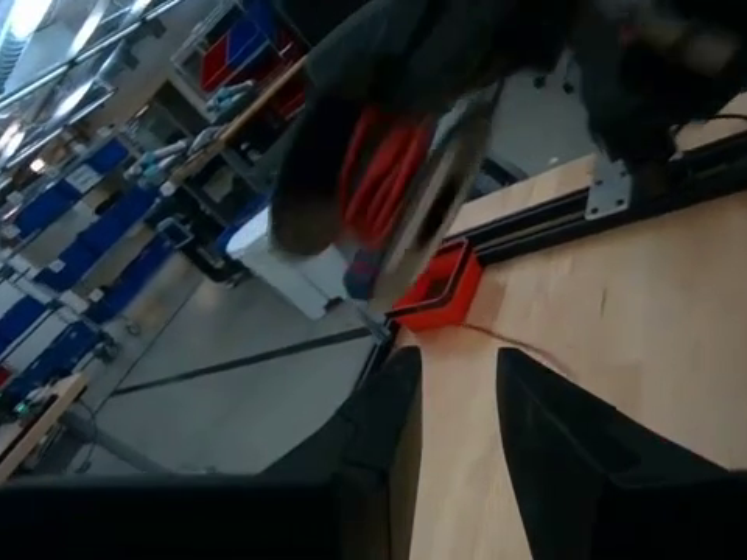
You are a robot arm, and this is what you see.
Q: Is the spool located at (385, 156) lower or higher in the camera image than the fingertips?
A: higher
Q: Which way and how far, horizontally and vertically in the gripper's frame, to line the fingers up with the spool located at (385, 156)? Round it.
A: 2 centimetres left, 4 centimetres up
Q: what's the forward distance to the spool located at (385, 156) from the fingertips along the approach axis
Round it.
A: roughly 4 centimetres
